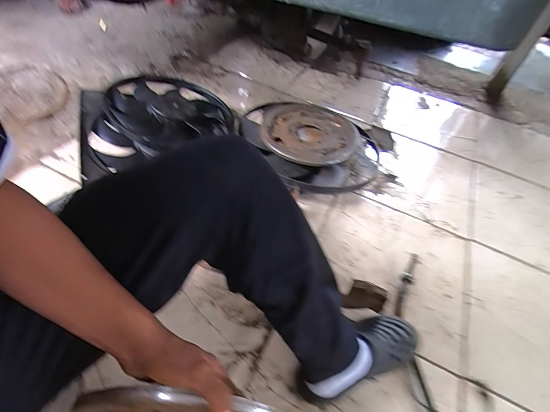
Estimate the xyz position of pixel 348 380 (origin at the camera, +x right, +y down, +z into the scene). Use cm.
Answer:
(13.0, 31.0, 53.5)

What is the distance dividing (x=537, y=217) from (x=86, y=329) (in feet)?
3.631

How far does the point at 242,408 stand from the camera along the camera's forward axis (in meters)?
0.315

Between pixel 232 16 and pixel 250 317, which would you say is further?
pixel 232 16

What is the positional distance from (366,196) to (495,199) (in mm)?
390

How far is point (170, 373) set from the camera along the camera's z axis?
293 millimetres

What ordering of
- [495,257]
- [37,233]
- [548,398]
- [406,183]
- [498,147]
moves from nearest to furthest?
[37,233] < [548,398] < [495,257] < [406,183] < [498,147]

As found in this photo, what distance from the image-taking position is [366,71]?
1407 mm

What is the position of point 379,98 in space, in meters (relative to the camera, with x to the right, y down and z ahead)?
(0.418, -0.431, 1.211)

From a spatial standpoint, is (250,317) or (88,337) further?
(250,317)

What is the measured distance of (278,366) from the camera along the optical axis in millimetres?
607

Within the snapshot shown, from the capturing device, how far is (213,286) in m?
0.698

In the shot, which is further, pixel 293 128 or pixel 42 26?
pixel 42 26

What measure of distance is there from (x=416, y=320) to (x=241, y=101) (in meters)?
0.913

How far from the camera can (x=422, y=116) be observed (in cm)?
120.4

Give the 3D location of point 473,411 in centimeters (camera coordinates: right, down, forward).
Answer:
(38.5, 39.8, 58.5)

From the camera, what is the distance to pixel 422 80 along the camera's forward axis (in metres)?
1.288

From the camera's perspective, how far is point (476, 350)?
66.2 cm

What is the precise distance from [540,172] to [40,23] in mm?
1962

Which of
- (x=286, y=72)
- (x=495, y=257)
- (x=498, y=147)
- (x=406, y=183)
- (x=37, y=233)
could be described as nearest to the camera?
(x=37, y=233)

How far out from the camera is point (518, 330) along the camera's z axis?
2.268ft

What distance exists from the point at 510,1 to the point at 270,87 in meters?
0.938

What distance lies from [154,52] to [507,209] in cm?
136.0
